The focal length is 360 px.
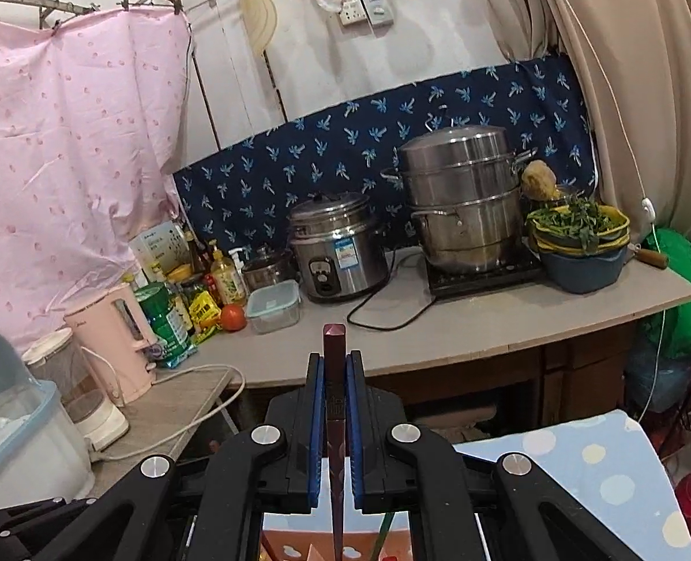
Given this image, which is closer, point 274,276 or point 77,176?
point 77,176

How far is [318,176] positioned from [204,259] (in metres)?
0.478

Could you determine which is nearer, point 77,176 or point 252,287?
point 77,176

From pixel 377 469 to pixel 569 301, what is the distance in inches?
29.10

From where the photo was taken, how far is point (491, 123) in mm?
973

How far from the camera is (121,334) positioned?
2.213 feet

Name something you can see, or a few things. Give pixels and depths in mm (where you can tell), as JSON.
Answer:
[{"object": "pink sheet", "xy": [17, 166]}, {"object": "dark red chopstick", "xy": [335, 443], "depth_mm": 121}]

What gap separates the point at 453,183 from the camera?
717 millimetres

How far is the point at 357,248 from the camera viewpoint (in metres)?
0.917

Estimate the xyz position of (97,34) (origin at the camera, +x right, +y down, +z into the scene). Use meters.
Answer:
(-0.796, -0.795, 0.733)

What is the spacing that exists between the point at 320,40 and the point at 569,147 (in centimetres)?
89.3

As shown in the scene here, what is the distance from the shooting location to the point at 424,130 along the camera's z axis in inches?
39.91

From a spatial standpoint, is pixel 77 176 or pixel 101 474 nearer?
pixel 101 474

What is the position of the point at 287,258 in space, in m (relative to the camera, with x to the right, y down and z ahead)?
(-0.188, -0.073, 1.153)

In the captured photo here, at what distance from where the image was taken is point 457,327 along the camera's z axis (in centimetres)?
70.1

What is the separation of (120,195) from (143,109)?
31.5 cm

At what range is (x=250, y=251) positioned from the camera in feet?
4.239

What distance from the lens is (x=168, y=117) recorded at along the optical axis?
1086mm
